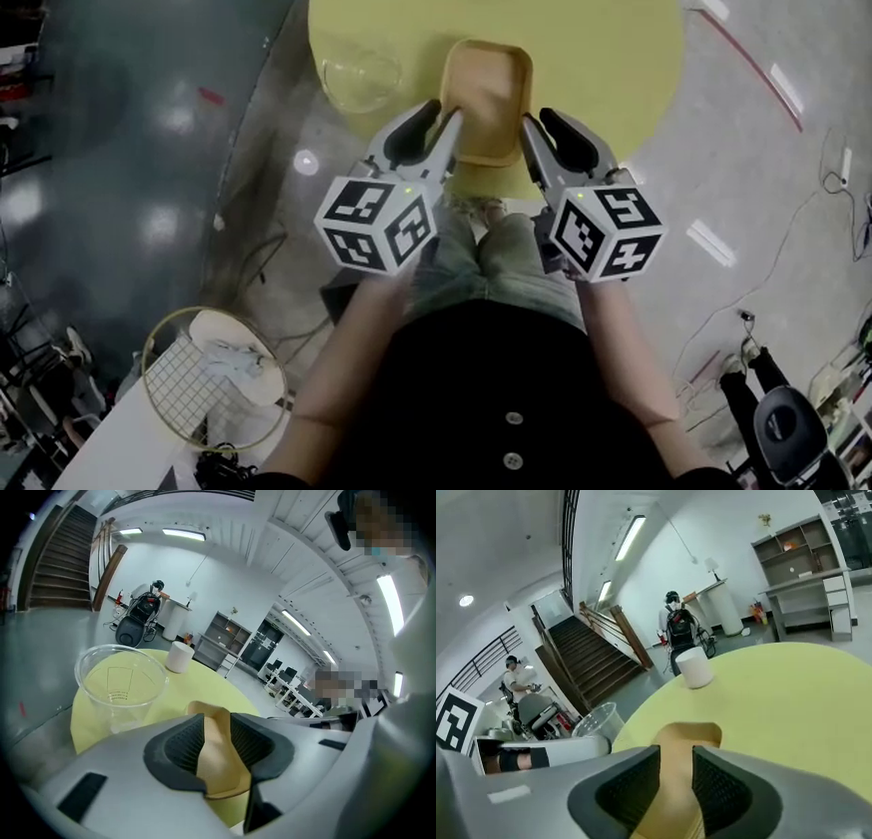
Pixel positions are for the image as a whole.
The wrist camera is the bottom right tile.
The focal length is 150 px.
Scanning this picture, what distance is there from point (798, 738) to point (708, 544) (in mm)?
2541

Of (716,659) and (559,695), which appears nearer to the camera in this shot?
(716,659)

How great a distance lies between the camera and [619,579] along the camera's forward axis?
4.09m

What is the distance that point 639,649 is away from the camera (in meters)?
2.67

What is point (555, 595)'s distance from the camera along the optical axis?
246.35 inches

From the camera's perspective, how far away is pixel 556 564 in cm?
490.5

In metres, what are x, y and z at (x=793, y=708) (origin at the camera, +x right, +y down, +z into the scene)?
(0.213, 0.068, 0.168)

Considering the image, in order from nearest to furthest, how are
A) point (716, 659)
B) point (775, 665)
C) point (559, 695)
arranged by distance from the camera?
point (775, 665)
point (716, 659)
point (559, 695)

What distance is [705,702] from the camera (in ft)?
1.05

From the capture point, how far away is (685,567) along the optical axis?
2337mm

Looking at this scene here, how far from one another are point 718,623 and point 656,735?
2654mm

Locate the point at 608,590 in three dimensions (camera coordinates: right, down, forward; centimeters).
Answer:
(-159.3, -247.7, 484.7)

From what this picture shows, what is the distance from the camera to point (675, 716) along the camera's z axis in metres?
0.34

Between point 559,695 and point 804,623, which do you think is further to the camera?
point 559,695

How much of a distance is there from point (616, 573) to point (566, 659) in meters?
2.73

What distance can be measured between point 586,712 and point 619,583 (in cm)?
377.0

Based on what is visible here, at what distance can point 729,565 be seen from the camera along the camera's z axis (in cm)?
173.1
